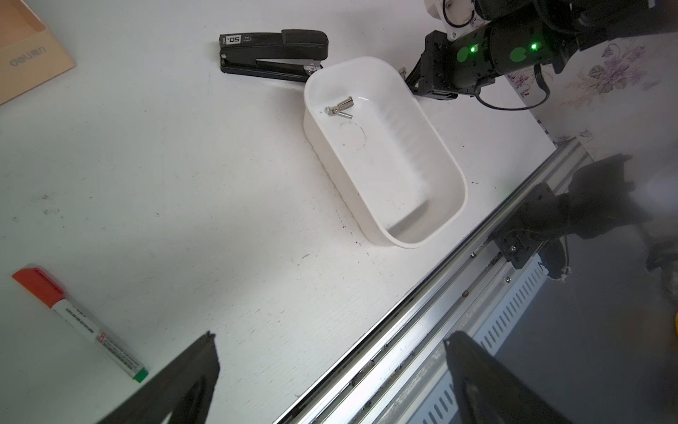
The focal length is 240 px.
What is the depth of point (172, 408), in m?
0.070
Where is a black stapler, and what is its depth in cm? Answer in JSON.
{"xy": [286, 55], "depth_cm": 33.1}
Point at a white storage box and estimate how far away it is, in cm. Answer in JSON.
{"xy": [392, 166], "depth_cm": 37.7}
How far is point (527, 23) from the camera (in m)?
0.232
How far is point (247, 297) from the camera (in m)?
0.268
